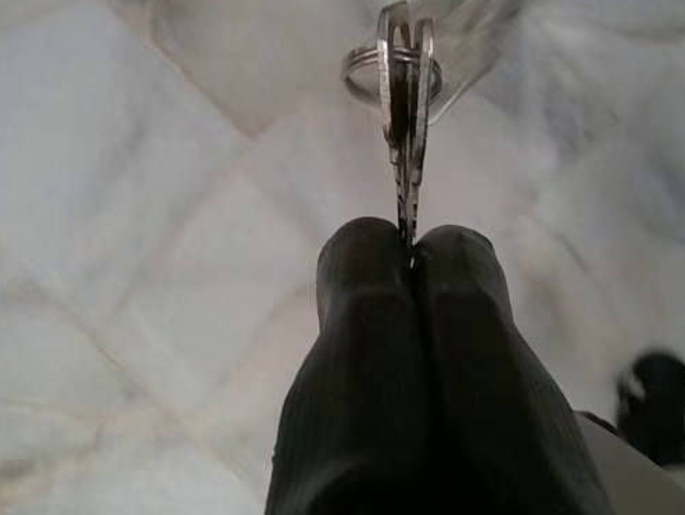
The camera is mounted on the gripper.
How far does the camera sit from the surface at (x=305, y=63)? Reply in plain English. Roughly 0.657 m.
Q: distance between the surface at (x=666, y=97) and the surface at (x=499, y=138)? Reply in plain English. I'd say 0.210 m.
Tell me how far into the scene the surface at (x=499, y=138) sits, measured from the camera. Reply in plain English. 0.654 m or so.
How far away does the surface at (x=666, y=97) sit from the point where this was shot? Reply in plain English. Roughly 0.651 m from the viewpoint.
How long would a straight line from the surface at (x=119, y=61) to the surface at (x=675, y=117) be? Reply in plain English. ~0.664 m
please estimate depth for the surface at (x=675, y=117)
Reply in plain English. The camera is 0.651 m from the surface at (x=675, y=117).
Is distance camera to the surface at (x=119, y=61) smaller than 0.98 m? Yes
